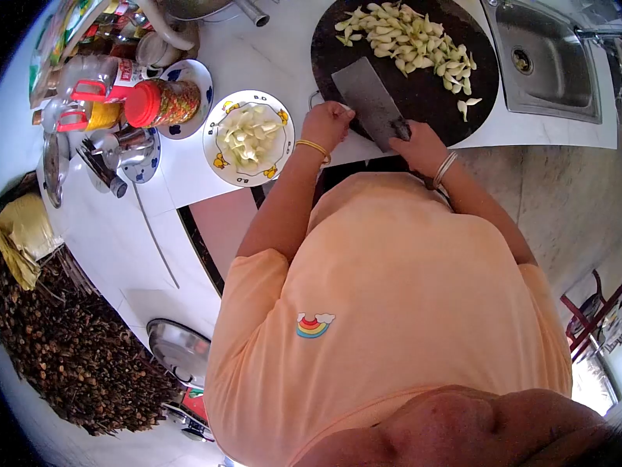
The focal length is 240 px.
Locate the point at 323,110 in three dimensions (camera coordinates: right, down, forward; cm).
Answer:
(1.8, -20.2, 35.8)

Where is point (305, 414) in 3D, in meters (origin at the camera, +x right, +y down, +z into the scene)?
(-0.008, 0.136, 0.142)

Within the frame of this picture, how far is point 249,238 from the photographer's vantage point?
36.3 cm

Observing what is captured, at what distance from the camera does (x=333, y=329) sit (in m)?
0.182

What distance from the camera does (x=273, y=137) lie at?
45.6 centimetres

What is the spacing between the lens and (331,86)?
369 millimetres

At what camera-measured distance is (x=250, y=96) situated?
0.413 m

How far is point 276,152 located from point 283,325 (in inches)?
14.72

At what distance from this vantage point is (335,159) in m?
0.447

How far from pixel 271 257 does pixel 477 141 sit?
0.452 metres

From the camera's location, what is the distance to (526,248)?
26.7cm

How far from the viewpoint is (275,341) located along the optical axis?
0.189m

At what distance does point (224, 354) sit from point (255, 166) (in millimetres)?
388

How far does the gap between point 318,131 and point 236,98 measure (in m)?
0.207

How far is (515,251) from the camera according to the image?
0.871 ft

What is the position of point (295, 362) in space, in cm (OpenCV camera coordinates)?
(-1.4, 10.2, 17.1)
